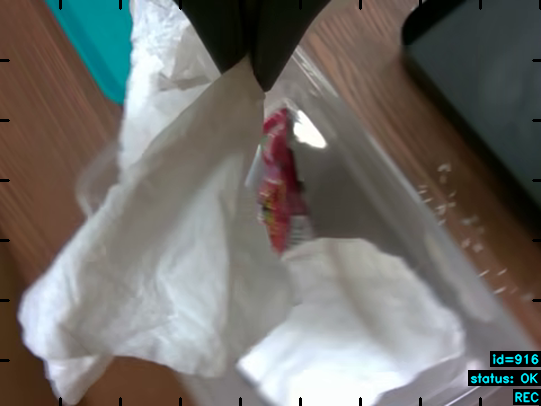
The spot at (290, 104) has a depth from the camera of 0.330 meters.
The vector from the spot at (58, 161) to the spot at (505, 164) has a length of 0.419 meters.
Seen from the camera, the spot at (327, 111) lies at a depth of 0.328 meters.
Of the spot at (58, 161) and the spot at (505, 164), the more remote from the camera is the spot at (58, 161).
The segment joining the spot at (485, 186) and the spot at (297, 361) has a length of 0.214 meters.
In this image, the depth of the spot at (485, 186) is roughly 0.309 meters.
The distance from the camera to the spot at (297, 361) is 0.315 meters.
